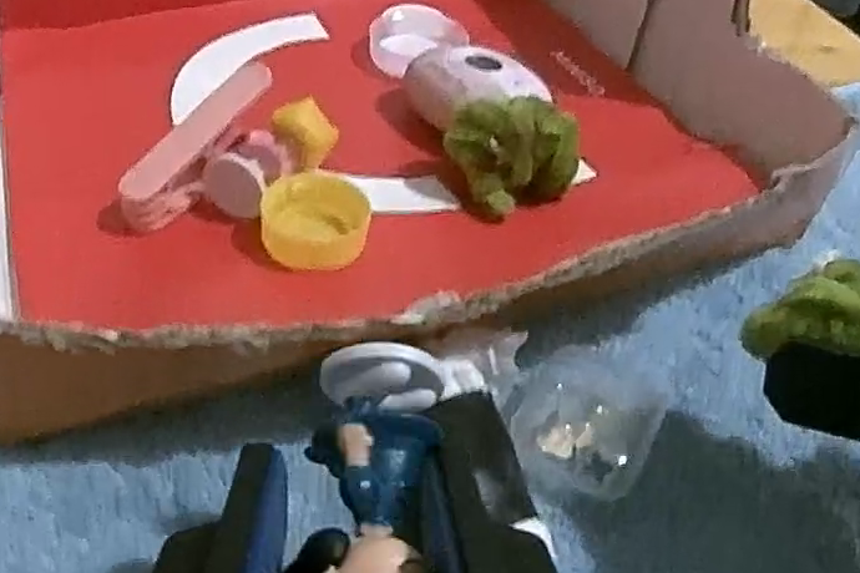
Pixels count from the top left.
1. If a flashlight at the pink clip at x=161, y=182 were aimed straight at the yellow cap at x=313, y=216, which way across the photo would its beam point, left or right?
right
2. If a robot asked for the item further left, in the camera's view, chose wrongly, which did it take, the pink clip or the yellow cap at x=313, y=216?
the yellow cap
